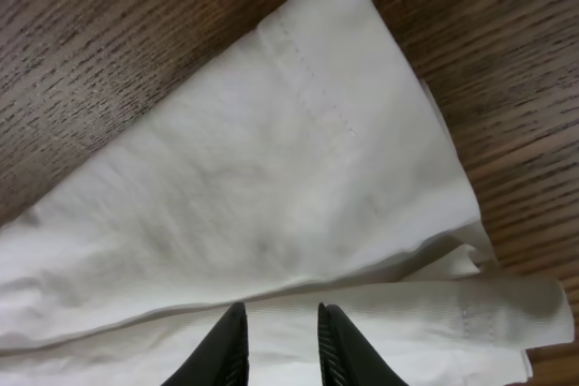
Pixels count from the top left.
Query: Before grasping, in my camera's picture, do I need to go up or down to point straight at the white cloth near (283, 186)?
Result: up
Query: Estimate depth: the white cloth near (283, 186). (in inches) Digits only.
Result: 4.5
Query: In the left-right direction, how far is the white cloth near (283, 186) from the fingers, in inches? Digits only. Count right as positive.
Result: -0.1
